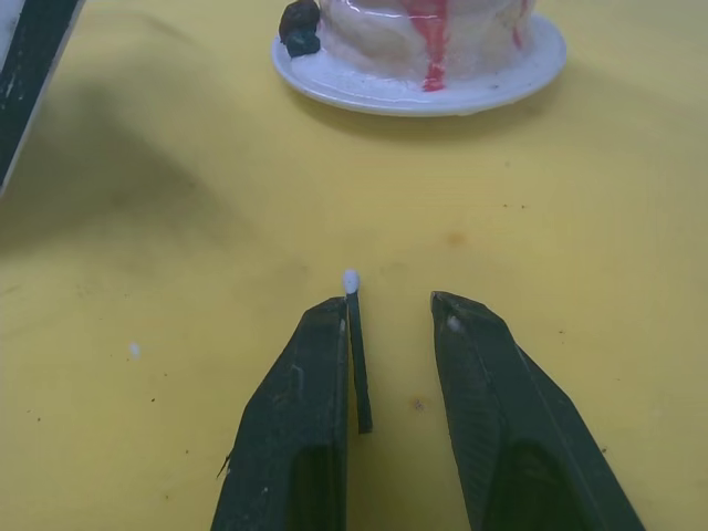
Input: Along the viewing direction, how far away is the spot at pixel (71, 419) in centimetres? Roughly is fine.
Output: roughly 9cm
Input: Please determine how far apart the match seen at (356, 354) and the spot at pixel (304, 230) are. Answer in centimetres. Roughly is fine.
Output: roughly 4cm
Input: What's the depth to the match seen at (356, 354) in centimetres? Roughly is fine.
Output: roughly 10cm
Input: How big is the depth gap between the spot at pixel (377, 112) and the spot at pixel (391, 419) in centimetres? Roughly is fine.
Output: roughly 6cm
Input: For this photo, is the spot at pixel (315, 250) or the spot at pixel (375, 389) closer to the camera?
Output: the spot at pixel (375, 389)
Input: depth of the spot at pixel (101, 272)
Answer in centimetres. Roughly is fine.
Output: roughly 12cm
